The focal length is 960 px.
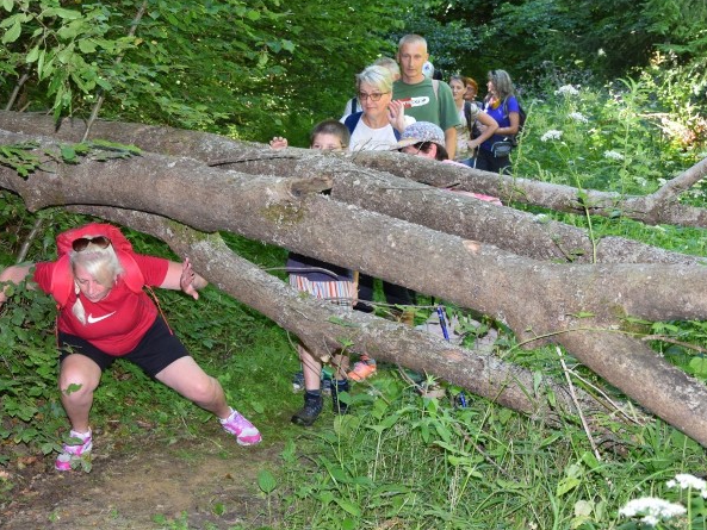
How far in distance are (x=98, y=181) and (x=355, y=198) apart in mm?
1214

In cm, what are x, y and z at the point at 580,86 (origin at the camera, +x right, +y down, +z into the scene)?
(365, -289, 1562)

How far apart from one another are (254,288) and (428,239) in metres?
1.01

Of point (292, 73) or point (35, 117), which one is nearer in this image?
point (35, 117)

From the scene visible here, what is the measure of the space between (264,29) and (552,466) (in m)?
5.91

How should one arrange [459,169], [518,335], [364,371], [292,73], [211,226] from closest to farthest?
[518,335] < [211,226] < [459,169] < [364,371] < [292,73]

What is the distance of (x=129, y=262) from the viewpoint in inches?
202

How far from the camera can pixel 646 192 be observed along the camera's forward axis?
7131 mm

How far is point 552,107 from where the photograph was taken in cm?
1400

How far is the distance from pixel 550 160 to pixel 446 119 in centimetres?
397

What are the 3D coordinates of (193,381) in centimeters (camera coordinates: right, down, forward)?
(-94, 69, 562)

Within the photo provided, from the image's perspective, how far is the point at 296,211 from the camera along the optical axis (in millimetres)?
3951

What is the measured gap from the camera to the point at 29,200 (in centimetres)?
477

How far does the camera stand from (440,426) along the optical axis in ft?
13.6

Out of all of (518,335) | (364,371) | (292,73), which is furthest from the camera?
(292,73)

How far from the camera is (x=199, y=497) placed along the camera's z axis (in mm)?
5307

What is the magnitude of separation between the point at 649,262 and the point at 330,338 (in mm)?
1304

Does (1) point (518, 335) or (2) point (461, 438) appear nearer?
(1) point (518, 335)

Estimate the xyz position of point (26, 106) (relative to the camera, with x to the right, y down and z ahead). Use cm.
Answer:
(-226, -110, 647)

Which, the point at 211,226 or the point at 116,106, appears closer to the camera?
the point at 211,226

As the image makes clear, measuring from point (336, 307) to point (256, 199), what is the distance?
59 cm

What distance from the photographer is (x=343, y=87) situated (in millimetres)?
10573

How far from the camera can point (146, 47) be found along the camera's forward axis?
6.02 meters
